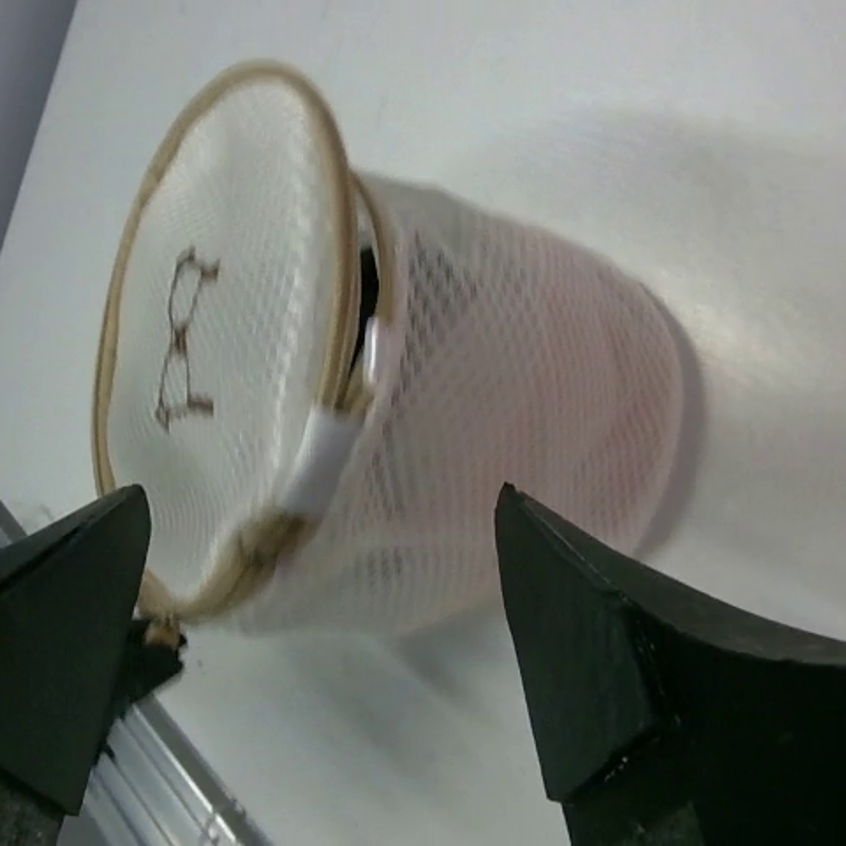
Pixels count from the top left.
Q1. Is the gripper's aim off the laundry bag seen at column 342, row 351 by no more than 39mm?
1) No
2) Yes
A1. 2) Yes

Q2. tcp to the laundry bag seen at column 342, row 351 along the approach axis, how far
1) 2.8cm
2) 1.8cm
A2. 1) 2.8cm

